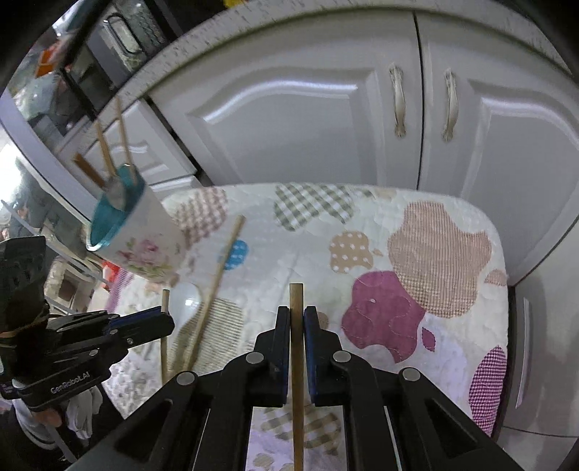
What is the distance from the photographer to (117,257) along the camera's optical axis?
0.21 metres

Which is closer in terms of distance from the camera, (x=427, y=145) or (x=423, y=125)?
(x=423, y=125)

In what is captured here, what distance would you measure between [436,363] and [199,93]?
0.46m

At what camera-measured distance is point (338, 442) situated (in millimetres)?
135

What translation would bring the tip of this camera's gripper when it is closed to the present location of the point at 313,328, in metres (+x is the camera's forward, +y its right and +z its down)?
(-0.029, 0.009, -0.004)

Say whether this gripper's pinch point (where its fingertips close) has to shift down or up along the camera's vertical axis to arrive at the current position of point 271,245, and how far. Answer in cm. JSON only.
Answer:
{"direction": "up", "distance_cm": 4.9}

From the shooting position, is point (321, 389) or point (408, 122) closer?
point (321, 389)

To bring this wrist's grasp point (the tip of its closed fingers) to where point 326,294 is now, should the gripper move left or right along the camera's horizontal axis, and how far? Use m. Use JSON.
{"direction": "right", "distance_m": 0.031}

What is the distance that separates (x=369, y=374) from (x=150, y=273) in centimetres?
29.2

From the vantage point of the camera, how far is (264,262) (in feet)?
0.81

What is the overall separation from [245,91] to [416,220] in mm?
295

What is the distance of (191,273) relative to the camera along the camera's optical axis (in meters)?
0.27

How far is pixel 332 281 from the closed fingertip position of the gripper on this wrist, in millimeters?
92

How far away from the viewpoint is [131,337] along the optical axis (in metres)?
0.12

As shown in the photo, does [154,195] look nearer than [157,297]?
Yes

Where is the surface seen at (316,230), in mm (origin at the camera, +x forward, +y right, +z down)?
(246, 27, -29)

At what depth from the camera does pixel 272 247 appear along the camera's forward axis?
0.830 feet

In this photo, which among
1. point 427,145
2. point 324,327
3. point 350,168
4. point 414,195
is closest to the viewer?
point 324,327

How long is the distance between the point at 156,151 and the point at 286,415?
0.52 metres

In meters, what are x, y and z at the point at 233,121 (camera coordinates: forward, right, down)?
(0.315, -0.099, -0.227)

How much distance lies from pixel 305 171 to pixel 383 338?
31.4 centimetres

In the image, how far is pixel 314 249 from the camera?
0.772 ft

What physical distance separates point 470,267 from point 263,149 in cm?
35.9

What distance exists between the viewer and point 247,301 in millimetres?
228

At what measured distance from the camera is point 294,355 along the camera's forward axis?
11.7 centimetres

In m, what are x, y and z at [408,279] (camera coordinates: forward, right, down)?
(0.188, 0.109, 0.021)

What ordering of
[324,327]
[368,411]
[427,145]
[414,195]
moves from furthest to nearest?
[427,145] → [414,195] → [324,327] → [368,411]
